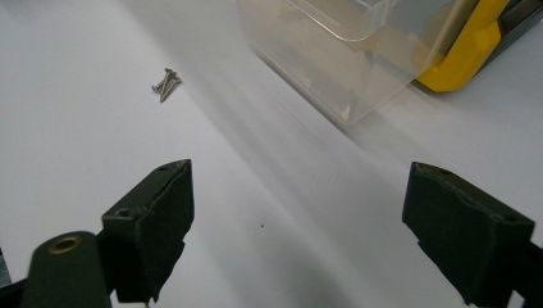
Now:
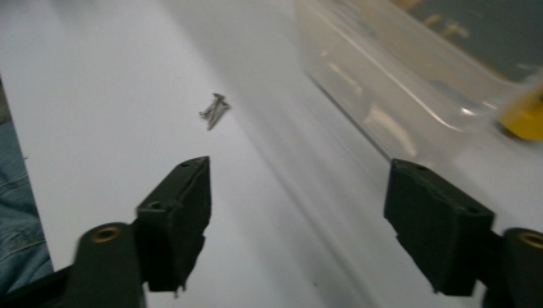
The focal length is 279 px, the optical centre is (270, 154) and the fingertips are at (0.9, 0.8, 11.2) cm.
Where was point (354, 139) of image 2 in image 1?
[306, 112]
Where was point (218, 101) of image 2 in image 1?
[170, 76]
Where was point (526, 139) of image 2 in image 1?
[437, 90]
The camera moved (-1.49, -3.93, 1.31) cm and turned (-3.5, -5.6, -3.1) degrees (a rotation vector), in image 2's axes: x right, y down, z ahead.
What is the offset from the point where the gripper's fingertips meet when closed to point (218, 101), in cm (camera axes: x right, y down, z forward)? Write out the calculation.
Match in image 1: (170, 76)
Lens distortion: small
Corrected for the turn = (170, 76) rotated by (3.5, 5.6, 3.1) degrees = (203, 55)
Shift in y = 55 - 101 = -46 px
Pixels from centre = 55 - 154 = -99 px
Depth = (focal length × move down - pixels from centre × move ahead) / shift = (279 × (-3.93) - (-99) × 1.31) / (-46) = (-1096.47 - (-129.69)) / (-46) = -966.78 / (-46) = 21.0 cm
Right of the camera = (x - centre x) × depth / focal length = (218 - 270) × 21.0 / 279 = -3.9 cm
Down from the camera = (y - centre y) × depth / focal length = (101 - 154) × 21.0 / 279 = -4.0 cm
From the fingertips = (right, down, depth) - fingertips = (-3.9, -4.0, 21.0) - (0.9, 0.8, 11.2) = (-4.8, -4.8, 9.8) cm
Would the fingertips close on that exact spot? no
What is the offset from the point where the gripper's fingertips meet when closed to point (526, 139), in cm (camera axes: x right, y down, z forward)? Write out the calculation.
Match in image 1: (437, 90)
Lens distortion: small
Corrected for the turn = (437, 90) rotated by (3.5, 5.6, 3.1) degrees = (484, 77)
Shift in y = 77 - 139 = -62 px
Pixels from centre = 77 - 154 = -77 px
Depth = (focal length × move down - pixels from centre × move ahead) / shift = (279 × (-3.93) - (-77) × 1.31) / (-62) = (-1096.47 - (-100.87)) / (-62) = -995.6 / (-62) = 16.1 cm
Right of the camera ≈ 15.0 cm
Down from the camera ≈ -0.9 cm
From the fingertips = (right, down, depth) - fingertips = (15.0, -0.9, 16.1) - (0.9, 0.8, 11.2) = (14.1, -1.7, 4.9) cm
Would the fingertips close on that exact spot? no
